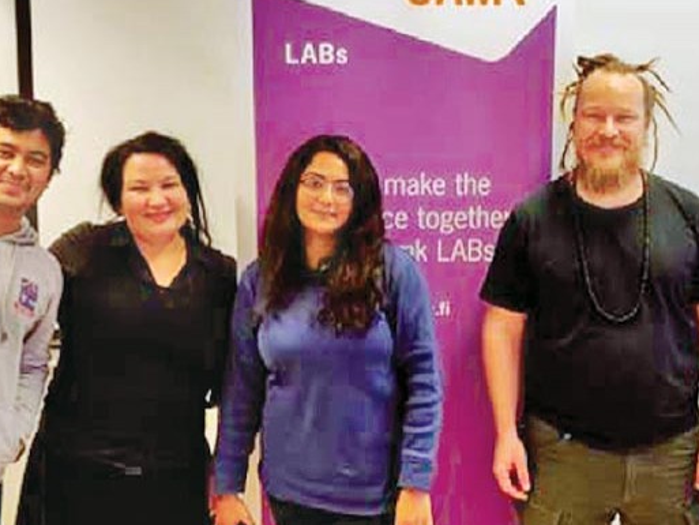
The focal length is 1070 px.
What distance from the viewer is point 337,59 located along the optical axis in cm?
235

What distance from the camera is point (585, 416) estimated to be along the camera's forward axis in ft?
7.23

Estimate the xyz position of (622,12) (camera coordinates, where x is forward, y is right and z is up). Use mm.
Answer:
(2905, 749, 686)

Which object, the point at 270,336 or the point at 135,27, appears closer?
the point at 270,336

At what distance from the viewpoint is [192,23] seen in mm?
2879

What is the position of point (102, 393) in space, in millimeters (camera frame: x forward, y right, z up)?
(2233, -509, -270)

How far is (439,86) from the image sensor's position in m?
2.37

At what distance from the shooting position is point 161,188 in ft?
7.34

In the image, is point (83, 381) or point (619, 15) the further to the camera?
point (619, 15)

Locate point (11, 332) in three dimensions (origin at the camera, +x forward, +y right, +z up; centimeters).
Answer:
(215, -67, -14)

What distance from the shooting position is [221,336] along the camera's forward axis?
2289mm

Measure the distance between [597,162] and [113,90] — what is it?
136 cm

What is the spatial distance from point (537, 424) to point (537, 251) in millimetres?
373

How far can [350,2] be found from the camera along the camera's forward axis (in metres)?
2.34

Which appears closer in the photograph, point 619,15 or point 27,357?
point 27,357

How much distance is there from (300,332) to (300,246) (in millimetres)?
196

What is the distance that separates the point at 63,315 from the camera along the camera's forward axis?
2.25m

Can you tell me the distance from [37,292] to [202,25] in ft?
3.33

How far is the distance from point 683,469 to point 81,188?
67.0 inches

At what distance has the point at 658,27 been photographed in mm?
2913

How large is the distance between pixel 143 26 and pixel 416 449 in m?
1.39
